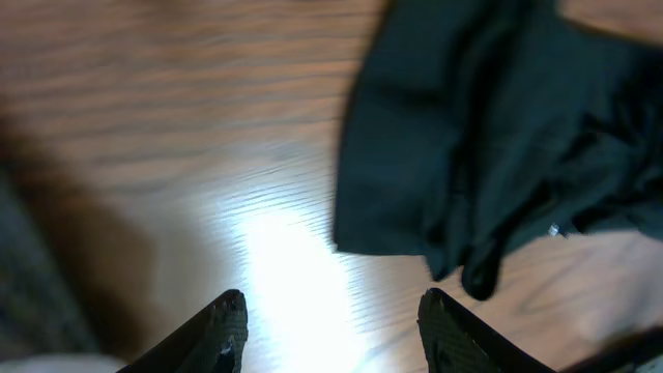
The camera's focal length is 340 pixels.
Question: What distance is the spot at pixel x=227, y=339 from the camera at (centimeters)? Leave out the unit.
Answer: 8.1

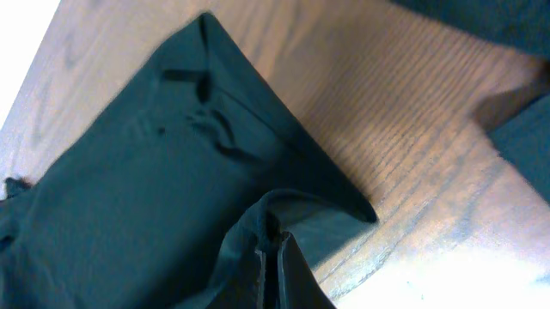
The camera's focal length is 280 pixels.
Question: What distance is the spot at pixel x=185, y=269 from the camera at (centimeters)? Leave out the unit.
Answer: 27.6

